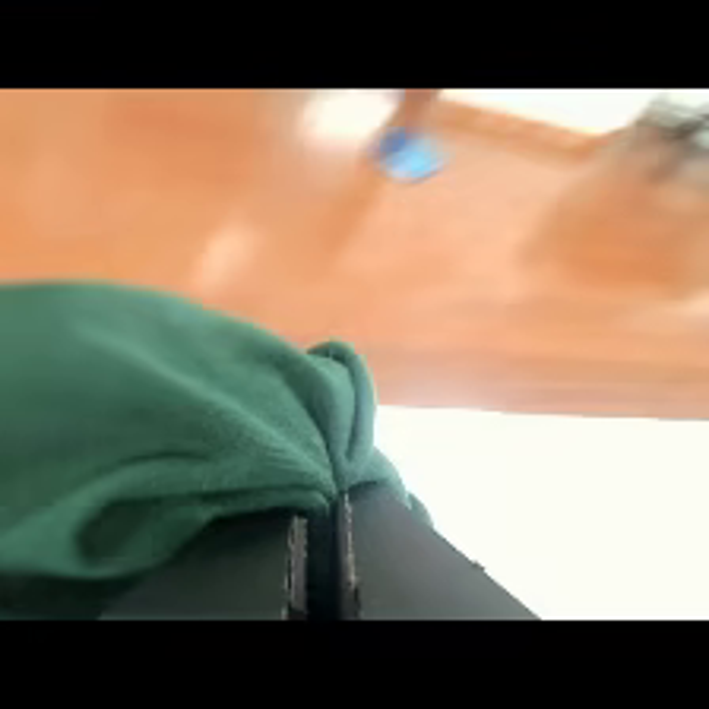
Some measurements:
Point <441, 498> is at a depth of 76 centimetres.
